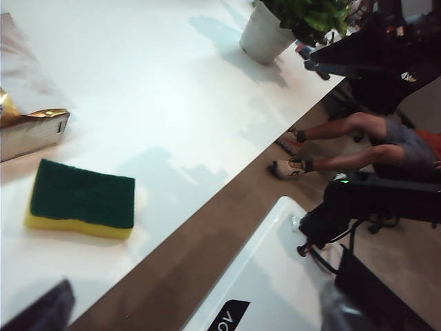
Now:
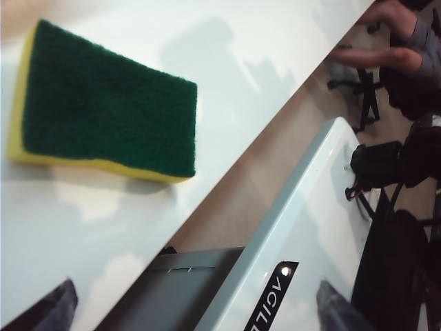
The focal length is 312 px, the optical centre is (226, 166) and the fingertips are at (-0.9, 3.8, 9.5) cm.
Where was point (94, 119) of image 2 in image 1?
[69, 200]
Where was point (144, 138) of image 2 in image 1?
[98, 208]
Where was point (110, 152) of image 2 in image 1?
[78, 215]
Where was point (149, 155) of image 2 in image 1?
[102, 217]
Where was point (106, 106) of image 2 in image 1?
[76, 194]
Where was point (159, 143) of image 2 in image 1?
[109, 210]
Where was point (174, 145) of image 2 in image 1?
[119, 211]
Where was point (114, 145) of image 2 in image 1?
[80, 212]
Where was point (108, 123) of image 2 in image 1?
[77, 202]
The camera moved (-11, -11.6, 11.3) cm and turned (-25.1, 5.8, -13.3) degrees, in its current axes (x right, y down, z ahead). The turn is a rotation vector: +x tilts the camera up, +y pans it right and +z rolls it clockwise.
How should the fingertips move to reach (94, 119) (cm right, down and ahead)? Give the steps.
Match in image 1: (69, 200)
Lens distortion: small
With the camera's turn undone = (69, 200) rotated by (25.1, -5.8, 13.3) degrees = (25, 10)
Parallax in y = 10 - 119 = -109 px
Pixels from centre = 10 - 166 = -156 px
Depth = (focal length * move down - pixels from centre * move ahead) / parallax = (312 * (-11.6) - (-156) * 11.3) / (-109) = (-3619.2 - (-1762.8)) / (-109) = -1856.4 / (-109) = 17.0 cm
Right of the camera = (x - centre x) * depth / focal length = (94 - 226) * 17.0 / 312 = -7.2 cm
Down from the camera = (y - centre y) * depth / focal length = (119 - 166) * 17.0 / 312 = -2.6 cm
Offset = (right, down, depth) - fingertips = (-7.2, -2.6, 17.0) - (-0.9, 3.8, 9.5) = (-6.3, -6.4, 7.5) cm
Between the fingers? no
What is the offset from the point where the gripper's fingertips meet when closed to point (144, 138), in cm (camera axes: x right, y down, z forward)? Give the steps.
Match in image 1: (98, 208)
Lens distortion: small
With the camera's turn undone = (98, 208) rotated by (25.1, -5.8, 13.3) degrees = (60, 28)
Parallax in y = 28 - 138 = -110 px
Pixels from centre = 28 - 166 = -138 px
Depth = (focal length * move down - pixels from centre * move ahead) / parallax = (312 * (-11.6) - (-138) * 11.3) / (-110) = (-3619.2 - (-1559.4)) / (-110) = -2059.8 / (-110) = 18.7 cm
Right of the camera = (x - centre x) * depth / focal length = (144 - 226) * 18.7 / 312 = -4.9 cm
Down from the camera = (y - centre y) * depth / focal length = (138 - 166) * 18.7 / 312 = -1.7 cm
Offset = (right, down, depth) - fingertips = (-4.9, -1.7, 18.7) - (-0.9, 3.8, 9.5) = (-4.0, -5.5, 9.2) cm
Between the fingers? no
